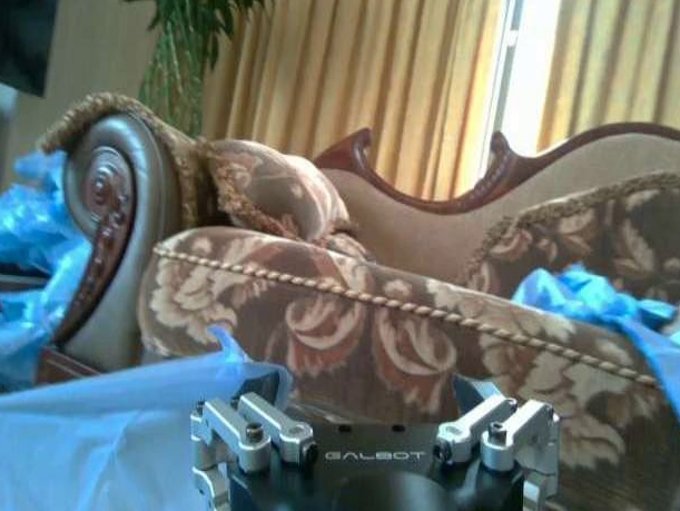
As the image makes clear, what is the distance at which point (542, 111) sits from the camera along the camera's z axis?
2.001 meters

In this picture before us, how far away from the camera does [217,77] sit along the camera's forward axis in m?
2.590

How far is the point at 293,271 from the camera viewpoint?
65.5cm

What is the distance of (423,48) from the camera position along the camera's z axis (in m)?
2.183

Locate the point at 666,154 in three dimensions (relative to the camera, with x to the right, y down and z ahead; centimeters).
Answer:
(123.5, -28.7, 135.3)

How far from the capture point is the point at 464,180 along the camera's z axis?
2.039 m

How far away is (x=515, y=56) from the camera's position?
2.074m

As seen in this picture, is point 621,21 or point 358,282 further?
point 621,21

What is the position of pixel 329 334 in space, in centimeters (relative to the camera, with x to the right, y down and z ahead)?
(-1.7, 9.9, 60.5)

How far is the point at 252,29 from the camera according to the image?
8.397 ft

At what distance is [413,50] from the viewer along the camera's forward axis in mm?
2211

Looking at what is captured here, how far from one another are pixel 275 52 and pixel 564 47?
1.774 m

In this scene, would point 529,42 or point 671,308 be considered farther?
point 529,42

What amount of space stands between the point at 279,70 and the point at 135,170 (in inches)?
74.03

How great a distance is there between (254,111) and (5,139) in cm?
133.5

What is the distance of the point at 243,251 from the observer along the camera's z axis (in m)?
0.689

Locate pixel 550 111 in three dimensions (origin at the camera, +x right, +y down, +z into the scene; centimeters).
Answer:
(116.5, -59.6, 199.2)

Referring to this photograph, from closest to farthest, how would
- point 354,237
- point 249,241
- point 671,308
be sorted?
1. point 249,241
2. point 671,308
3. point 354,237

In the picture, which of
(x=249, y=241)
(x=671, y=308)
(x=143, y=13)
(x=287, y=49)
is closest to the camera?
(x=249, y=241)

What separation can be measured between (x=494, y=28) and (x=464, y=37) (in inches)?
6.35

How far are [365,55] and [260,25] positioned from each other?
0.786 meters

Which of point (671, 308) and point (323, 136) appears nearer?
point (671, 308)

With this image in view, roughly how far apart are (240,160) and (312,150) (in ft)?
5.189
